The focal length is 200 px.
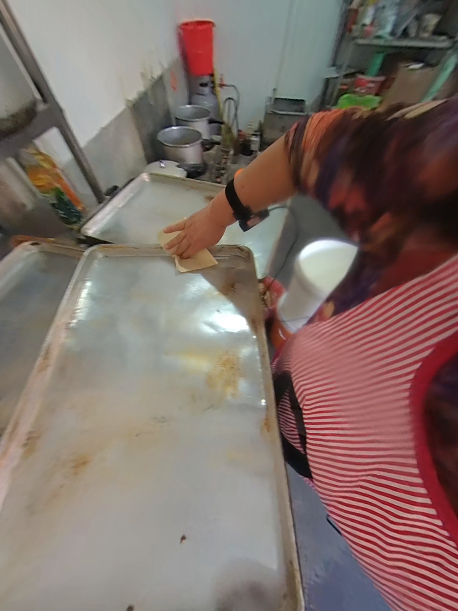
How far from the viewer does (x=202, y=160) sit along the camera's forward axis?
1.723 m

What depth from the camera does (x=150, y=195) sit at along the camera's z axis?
2.518 feet

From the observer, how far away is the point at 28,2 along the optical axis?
102.5cm

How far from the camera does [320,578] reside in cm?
82.9

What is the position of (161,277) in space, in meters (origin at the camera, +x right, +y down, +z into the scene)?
(-0.159, -0.067, 0.474)

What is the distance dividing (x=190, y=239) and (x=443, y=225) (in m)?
0.393

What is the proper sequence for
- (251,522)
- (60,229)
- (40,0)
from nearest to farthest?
1. (251,522)
2. (60,229)
3. (40,0)

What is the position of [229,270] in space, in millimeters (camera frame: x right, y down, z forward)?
(1, -88, 499)

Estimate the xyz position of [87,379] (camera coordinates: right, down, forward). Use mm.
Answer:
(-257, 134, 363)

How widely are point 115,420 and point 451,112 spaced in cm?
51.4

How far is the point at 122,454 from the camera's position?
0.304 meters

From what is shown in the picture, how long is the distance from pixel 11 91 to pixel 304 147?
2.037 feet

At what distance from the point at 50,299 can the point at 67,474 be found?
1.241 ft

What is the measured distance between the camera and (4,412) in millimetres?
355

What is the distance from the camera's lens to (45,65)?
1.253m

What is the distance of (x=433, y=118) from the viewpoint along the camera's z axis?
0.160 meters

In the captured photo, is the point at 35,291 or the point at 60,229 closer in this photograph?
the point at 35,291

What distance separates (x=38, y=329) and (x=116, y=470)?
0.358 metres

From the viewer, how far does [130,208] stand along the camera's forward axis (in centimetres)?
72.1

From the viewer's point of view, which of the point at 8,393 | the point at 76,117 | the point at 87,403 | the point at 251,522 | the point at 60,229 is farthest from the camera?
the point at 76,117

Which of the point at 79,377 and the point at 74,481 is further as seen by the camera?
the point at 79,377

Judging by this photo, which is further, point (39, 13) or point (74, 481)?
point (39, 13)

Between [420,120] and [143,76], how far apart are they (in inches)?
86.27
